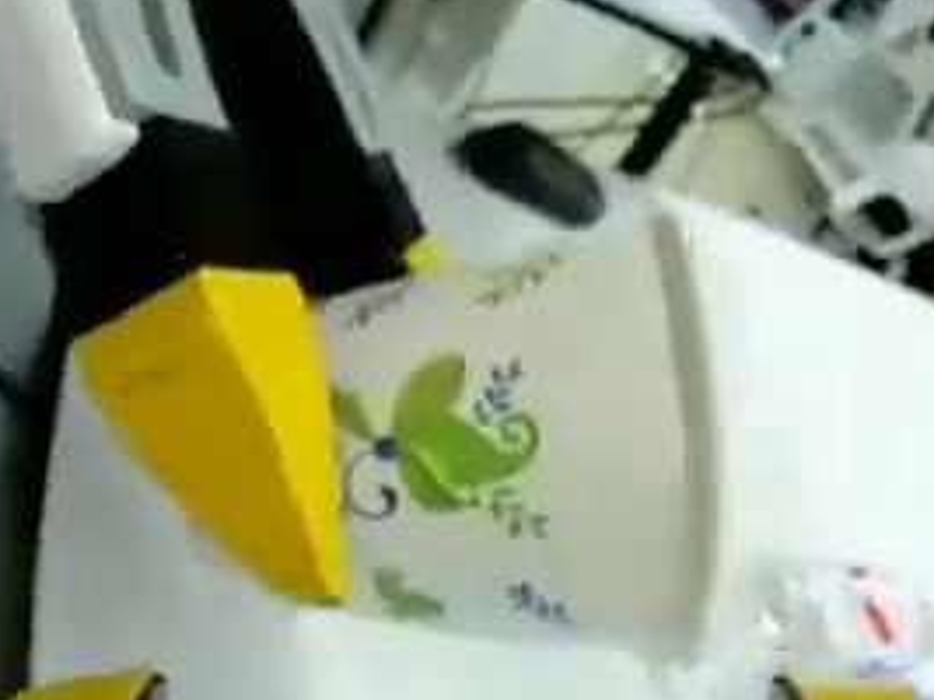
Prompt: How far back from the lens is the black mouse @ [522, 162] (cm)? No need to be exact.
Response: 45 centimetres

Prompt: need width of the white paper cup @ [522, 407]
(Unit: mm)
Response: 50 millimetres

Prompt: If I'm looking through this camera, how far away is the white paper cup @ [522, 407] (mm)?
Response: 99 millimetres

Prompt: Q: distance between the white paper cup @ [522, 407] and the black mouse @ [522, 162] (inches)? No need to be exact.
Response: 15 inches

